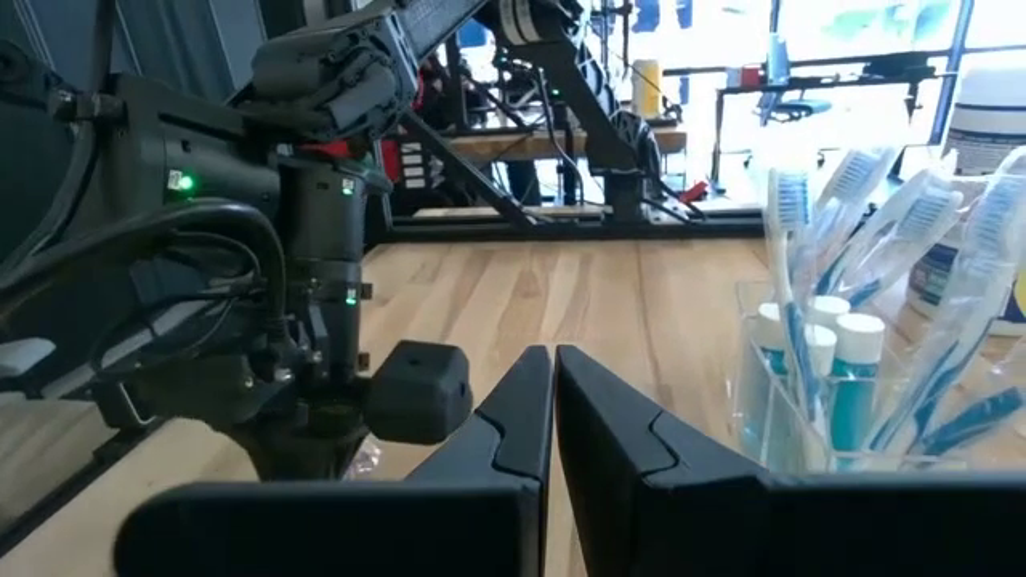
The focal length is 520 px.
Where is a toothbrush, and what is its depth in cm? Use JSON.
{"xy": [914, 218], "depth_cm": 25.5}
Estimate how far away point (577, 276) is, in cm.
61.0
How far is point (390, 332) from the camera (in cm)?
51.5
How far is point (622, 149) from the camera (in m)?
0.643
